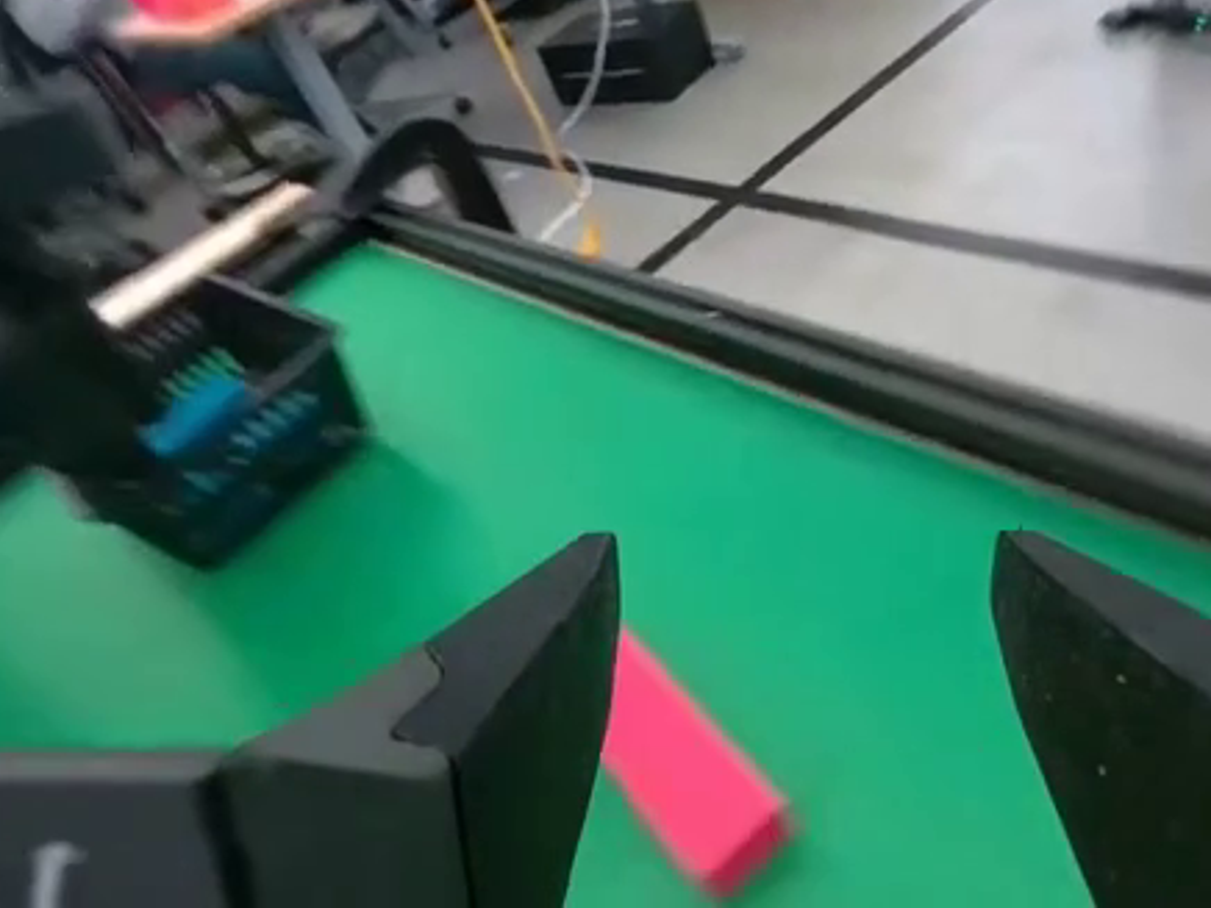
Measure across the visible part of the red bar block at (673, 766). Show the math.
True size ≈ 2.7 cm
Edges: (633, 804), (715, 728)
Size in pixels = sqrt((715 - 633)^2 + (804 - 728)^2) = 112 px
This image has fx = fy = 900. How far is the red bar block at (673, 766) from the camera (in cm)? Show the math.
Distance = focal length * true size / size in pixels = 900 * 2.7 / 112 = 21.7 cm
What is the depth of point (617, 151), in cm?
268.1
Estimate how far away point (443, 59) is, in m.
4.02
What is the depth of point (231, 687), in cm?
30.9
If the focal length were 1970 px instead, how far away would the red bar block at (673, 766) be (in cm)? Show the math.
Distance = focal length * true size / size in pixels = 1970 * 2.7 / 112 = 47.5 cm
